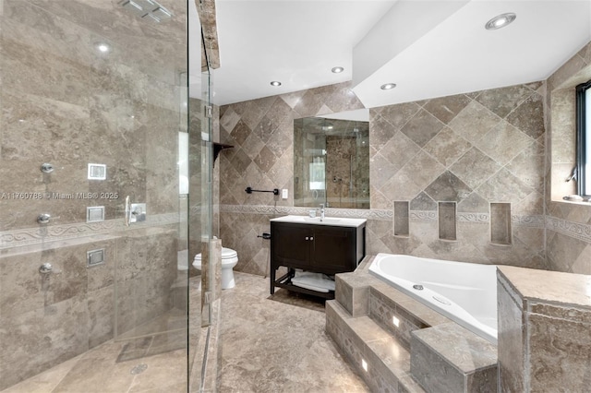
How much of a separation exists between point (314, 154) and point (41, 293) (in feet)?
8.53

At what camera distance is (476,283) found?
2.01m

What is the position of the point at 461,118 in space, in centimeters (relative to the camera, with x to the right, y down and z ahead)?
(158, -74, 227)

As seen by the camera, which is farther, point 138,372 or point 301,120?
point 301,120

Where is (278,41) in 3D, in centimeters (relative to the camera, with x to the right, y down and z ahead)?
(-15, -132, 205)

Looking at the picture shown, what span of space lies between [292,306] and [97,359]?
4.98ft

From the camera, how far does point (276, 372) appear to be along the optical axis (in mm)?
1514

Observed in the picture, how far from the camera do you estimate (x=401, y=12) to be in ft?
5.07

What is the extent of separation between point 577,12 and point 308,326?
101 inches

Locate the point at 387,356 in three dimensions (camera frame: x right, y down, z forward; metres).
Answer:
(0.50, 0.87, 1.29)

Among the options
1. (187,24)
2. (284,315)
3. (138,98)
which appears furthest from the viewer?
(284,315)

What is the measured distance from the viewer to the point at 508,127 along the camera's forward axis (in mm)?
2125

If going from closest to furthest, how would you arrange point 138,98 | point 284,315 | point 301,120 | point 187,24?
1. point 187,24
2. point 138,98
3. point 284,315
4. point 301,120

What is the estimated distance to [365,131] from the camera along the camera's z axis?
8.84 ft

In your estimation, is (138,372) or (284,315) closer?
(138,372)

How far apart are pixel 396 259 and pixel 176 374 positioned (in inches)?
76.9

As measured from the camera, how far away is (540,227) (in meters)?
2.06

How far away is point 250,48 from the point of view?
7.04 ft

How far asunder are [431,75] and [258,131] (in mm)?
2089

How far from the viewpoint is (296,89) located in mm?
2994

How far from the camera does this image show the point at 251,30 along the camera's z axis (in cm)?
192

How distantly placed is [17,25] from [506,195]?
11.9 feet

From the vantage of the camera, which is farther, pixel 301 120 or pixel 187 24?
pixel 301 120
